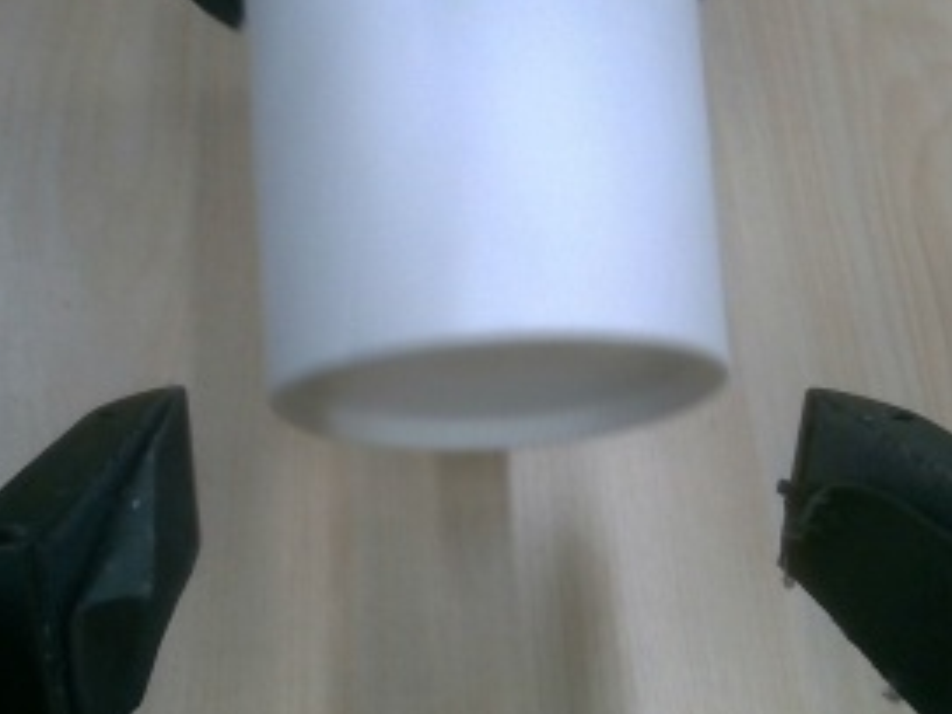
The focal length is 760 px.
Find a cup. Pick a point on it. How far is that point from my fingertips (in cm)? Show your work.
Where the fingertips would meet: at (478, 419), depth: about 11.2 cm
Cup: at (484, 183), depth: about 7.5 cm
Forward = object depth - fingertip depth = 7.5 - 11.2 = -3.7 cm
Right of the fingertips: about -0.2 cm
Down from the fingertips: about -2.5 cm
Straight-line distance = sqrt(forward^2 + right^2 + down^2) = sqrt((-3.7)^2 + (-0.2)^2 + (-2.5)^2) = 4.5 cm
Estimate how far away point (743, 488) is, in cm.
14.8
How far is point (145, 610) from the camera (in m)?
0.074
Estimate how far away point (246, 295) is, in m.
0.153
